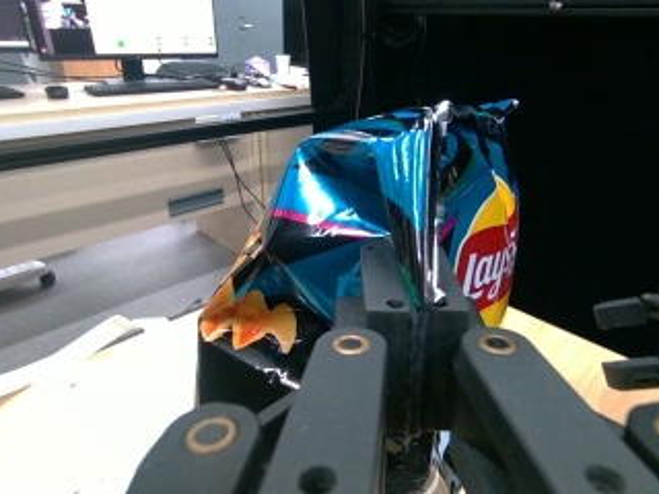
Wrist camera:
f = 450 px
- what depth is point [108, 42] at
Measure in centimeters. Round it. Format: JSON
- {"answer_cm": 155}
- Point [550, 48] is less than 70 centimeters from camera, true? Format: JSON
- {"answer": false}
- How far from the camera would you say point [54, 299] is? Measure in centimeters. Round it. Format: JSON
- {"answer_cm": 170}
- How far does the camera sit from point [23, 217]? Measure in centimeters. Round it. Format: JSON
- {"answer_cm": 130}
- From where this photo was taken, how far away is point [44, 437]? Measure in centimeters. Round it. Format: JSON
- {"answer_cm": 37}
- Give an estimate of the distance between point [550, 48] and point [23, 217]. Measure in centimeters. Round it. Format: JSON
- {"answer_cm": 153}
